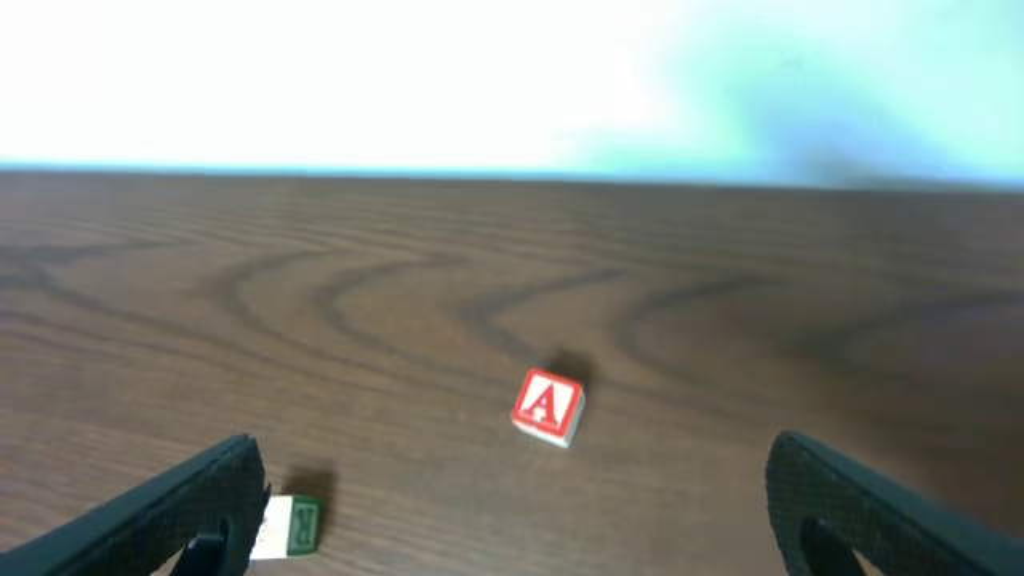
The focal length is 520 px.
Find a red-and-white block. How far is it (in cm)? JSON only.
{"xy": [549, 405], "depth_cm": 26.8}
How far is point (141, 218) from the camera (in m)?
0.435
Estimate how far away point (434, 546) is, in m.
0.281
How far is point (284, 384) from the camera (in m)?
0.340
